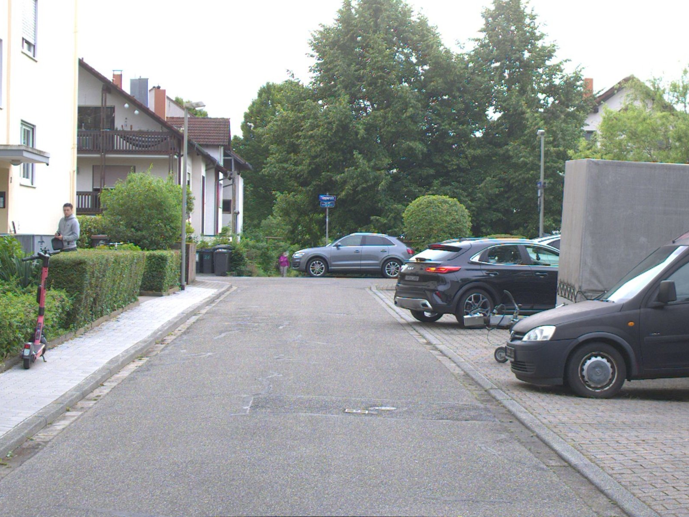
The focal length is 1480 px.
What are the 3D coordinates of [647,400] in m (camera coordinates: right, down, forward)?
(2.99, 1.39, 14.66)

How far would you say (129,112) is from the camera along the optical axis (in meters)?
68.3

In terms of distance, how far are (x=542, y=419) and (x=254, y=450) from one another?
322 centimetres

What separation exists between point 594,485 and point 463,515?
1532 millimetres

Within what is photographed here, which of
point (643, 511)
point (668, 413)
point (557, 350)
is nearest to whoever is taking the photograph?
point (643, 511)

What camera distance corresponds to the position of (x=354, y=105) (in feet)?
174

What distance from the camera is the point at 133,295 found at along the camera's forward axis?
24.3m

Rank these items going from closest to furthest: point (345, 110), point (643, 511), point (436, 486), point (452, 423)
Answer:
1. point (643, 511)
2. point (436, 486)
3. point (452, 423)
4. point (345, 110)

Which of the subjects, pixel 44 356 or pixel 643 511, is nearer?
pixel 643 511

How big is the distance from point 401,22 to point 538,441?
1769 inches

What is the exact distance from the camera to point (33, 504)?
8.33 m

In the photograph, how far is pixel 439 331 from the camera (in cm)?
2363

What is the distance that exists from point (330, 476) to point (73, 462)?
6.16ft

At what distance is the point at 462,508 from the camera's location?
8.20 meters

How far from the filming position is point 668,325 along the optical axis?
47.5ft

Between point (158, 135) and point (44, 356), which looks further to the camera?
point (158, 135)

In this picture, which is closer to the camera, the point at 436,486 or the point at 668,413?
the point at 436,486

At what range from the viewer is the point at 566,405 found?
45.0 feet

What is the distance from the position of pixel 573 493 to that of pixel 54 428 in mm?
4590

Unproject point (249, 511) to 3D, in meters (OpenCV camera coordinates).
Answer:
(-0.51, 1.35, 7.91)

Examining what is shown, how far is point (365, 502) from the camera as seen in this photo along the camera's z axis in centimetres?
823

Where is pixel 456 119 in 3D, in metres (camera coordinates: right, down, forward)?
(4.19, -5.15, 55.34)

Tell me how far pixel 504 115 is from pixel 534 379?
44.2 m
